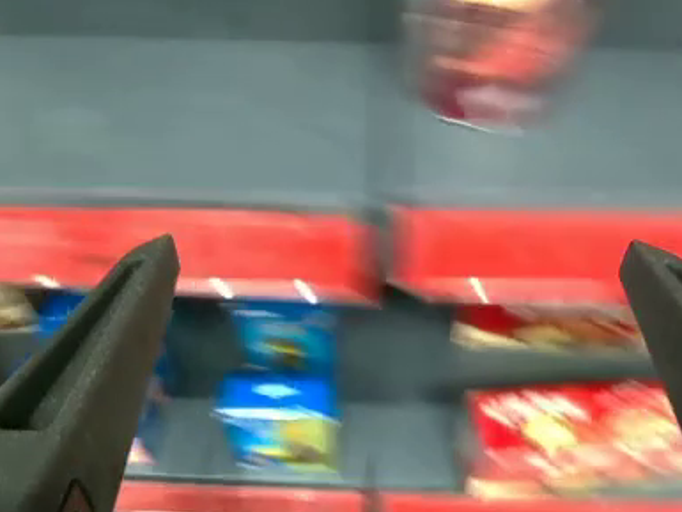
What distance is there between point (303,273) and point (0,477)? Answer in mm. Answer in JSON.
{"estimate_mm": 229}
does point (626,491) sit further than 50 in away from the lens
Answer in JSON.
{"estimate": false}
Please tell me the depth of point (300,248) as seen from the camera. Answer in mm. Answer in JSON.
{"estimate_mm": 291}
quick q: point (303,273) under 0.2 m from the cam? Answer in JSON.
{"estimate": false}
